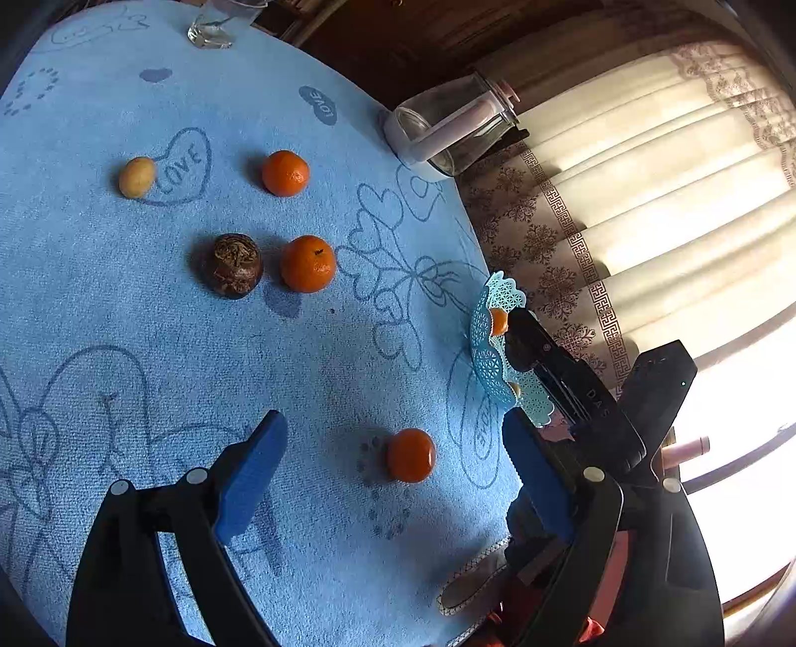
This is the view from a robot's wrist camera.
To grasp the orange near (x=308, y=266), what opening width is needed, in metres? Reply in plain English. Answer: The width across the orange near (x=308, y=266) works out to 0.037 m.
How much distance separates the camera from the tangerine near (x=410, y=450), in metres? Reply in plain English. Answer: The tangerine near (x=410, y=450) lies at roughly 0.204 m from the camera.
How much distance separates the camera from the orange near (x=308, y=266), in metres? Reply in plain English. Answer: In this image, the depth of the orange near (x=308, y=266) is roughly 0.186 m.
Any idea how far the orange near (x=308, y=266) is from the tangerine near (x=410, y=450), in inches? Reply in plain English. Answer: Measured point to point, the orange near (x=308, y=266) and the tangerine near (x=410, y=450) are 5.6 in apart.
